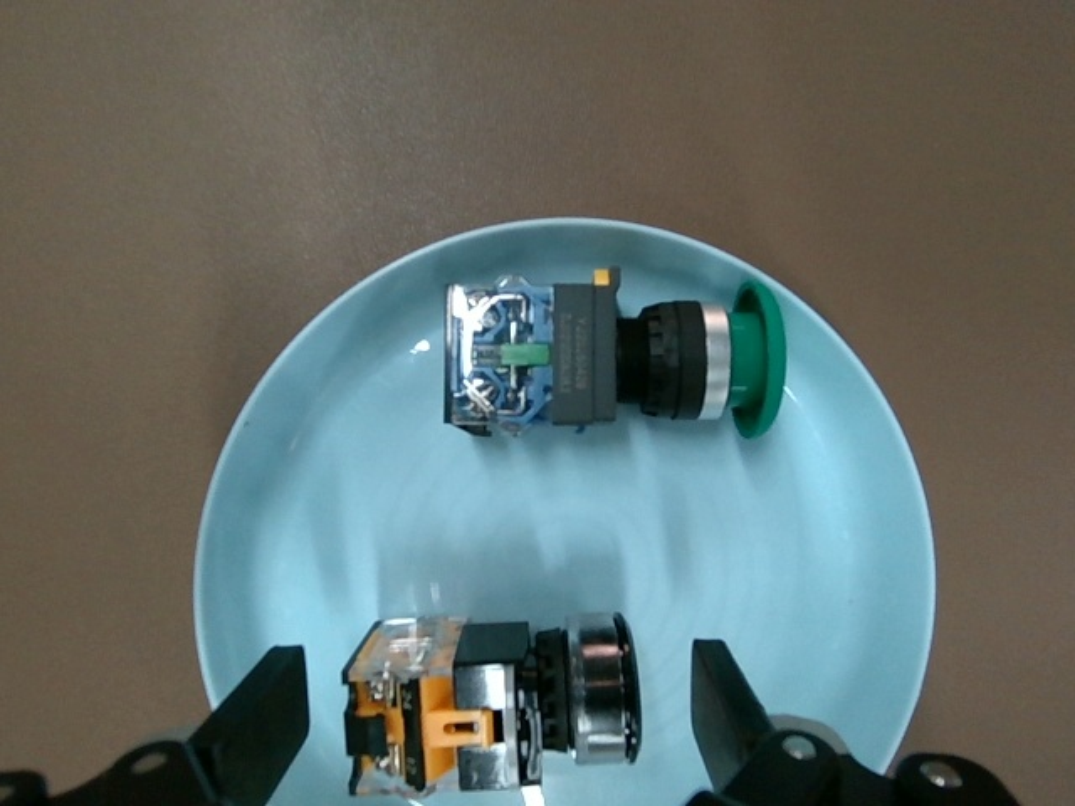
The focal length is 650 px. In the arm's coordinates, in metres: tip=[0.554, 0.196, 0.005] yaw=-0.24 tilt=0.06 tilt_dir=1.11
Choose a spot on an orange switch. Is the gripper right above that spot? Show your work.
Orange switch: at (486, 706)
Where the gripper would land: (501, 656)
Error right in the image ≈ -0.001 m
Error up in the image ≈ -0.002 m
Image right, in the arm's axes = (cos(yaw), sin(yaw)) = (cos(-0.24), sin(-0.24)) = (0.971, -0.238)
Image up, in the arm's axes = (-sin(yaw), cos(yaw)) = (0.238, 0.971)
Move = error right · image right + error up · image up = -0.001 · (0.971, -0.238) + (-0.002) · (0.238, 0.971) = (-0.001, -0.002) m
Target = tip + move = (0.554, 0.196) + (-0.001, -0.002) = (0.553, 0.194) m
Length of the move = √((-0.001)² + (-0.002)²) = 0.002 m
Lined up (within 0.02 m)? 0.002 < 0.02, so yes
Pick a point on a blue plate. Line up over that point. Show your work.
Blue plate: at (336, 486)
Where the gripper would land: (501, 656)
Error right in the image ≈ -0.044 m
Error up in the image ≈ 0.042 m
Image right, in the arm's axes = (cos(yaw), sin(yaw)) = (cos(-0.24), sin(-0.24)) = (0.971, -0.238)
Image up, in the arm's axes = (-sin(yaw), cos(yaw)) = (0.238, 0.971)
Move = error right · image right + error up · image up = -0.044 · (0.971, -0.238) + 0.042 · (0.238, 0.971) = (-0.033, 0.051) m
Target = tip + move = (0.554, 0.196) + (-0.033, 0.051) = (0.521, 0.247) m
Length of the move = √((-0.033)² + 0.051²) = 0.061 m
Lined up before moving (within 0.02 m)? 0.061 ≥ 0.02, so no
